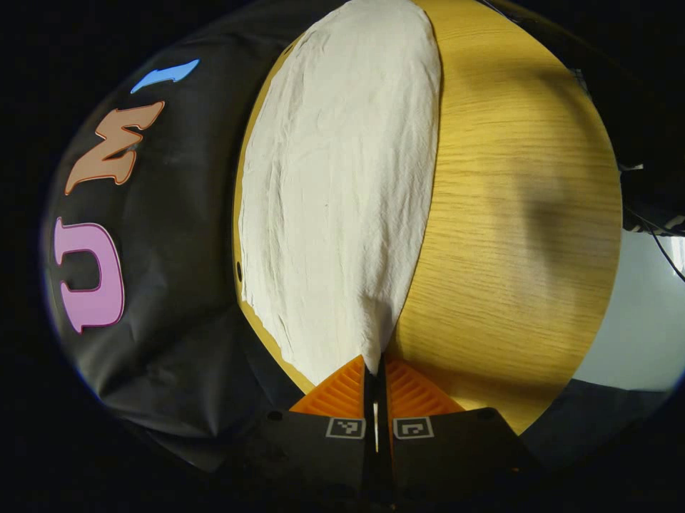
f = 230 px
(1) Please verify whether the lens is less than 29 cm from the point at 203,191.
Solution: No
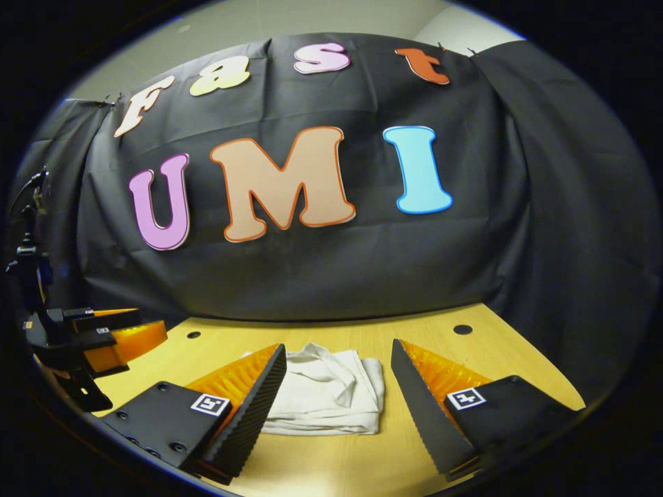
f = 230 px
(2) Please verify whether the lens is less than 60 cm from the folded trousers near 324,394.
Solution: Yes
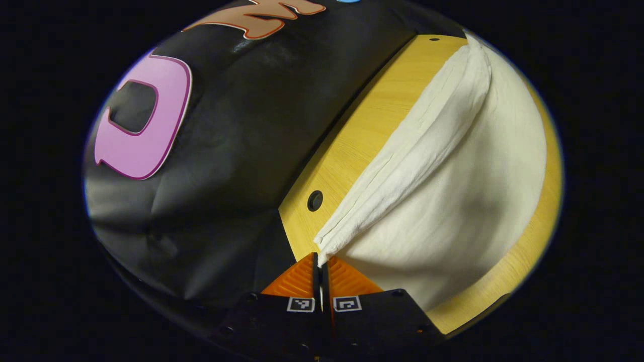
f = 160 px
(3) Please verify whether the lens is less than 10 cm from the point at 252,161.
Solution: No
